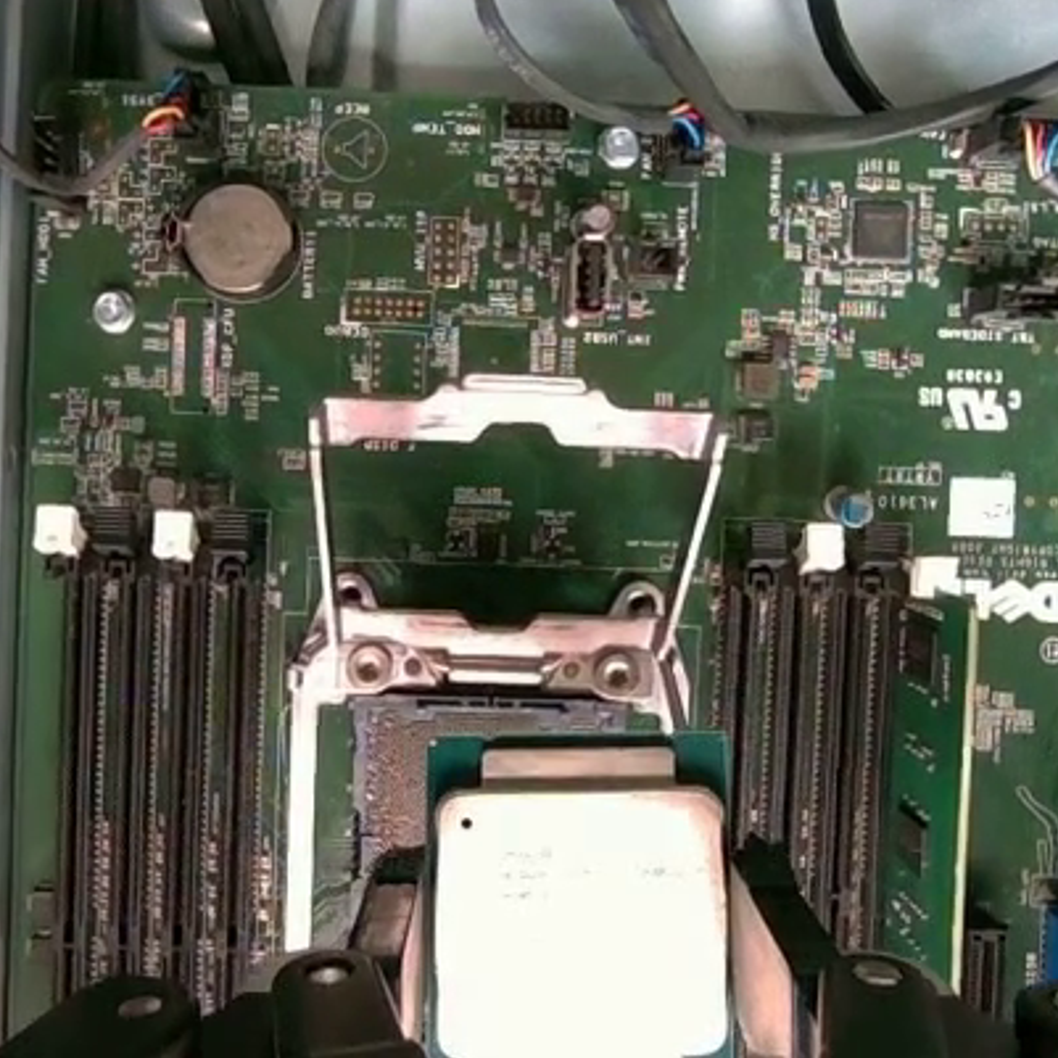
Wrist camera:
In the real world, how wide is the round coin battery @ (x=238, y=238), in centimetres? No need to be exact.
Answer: 2 cm
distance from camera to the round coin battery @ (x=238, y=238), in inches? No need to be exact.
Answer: 7 in
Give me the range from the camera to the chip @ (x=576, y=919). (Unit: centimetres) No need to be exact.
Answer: 13 cm
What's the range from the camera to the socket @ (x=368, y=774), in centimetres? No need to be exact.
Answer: 20 cm
